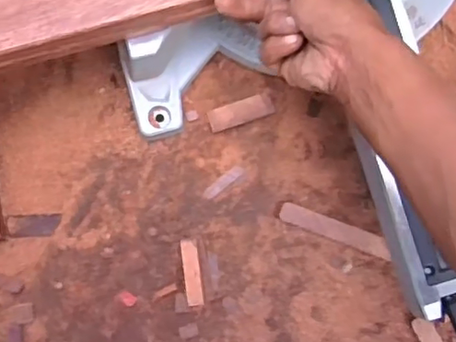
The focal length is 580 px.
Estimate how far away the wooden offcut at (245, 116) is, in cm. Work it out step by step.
Edge pixels: (208, 123), (272, 102)
Physical size ~ 6.5 cm
Apparent size = sqrt((272 - 208)**2 + (123 - 102)**2) = 67 px
Depth = focal length * physical size / apparent size = 580 * 6.5 / 67 = 56.3 cm
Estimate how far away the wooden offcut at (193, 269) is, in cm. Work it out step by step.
Edge pixels: (188, 239), (196, 307)
Physical size ~ 6.7 cm
Apparent size = sqrt((196 - 188)**2 + (307 - 239)**2) = 68 px
Depth = focal length * physical size / apparent size = 580 * 6.7 / 68 = 57.1 cm
